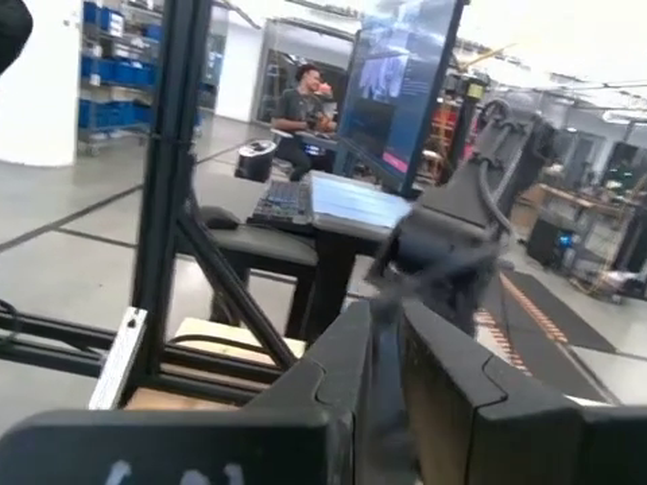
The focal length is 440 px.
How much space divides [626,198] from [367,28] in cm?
453.2

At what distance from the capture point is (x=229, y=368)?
23.25 inches

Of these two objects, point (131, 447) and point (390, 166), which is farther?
point (390, 166)

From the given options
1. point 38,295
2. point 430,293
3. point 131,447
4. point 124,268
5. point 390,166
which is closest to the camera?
point 131,447

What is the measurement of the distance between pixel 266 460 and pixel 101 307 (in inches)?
96.87

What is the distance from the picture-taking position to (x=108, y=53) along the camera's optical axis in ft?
15.589

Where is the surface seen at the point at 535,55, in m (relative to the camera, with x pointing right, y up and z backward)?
(2.314, 2.032, -4.632)

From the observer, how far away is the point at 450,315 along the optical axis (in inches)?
11.79

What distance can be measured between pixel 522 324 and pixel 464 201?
3358 mm

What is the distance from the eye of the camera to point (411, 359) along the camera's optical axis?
9.1cm

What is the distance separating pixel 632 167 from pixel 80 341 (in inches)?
215.42

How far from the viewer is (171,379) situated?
21.68 inches

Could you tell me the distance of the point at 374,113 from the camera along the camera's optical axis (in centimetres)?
102.5

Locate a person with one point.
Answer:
[301,99]

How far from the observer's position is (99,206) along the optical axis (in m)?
3.510

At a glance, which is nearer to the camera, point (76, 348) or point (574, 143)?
point (76, 348)

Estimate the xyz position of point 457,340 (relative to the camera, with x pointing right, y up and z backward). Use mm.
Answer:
(25, -18, -80)

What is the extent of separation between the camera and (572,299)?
4146 mm
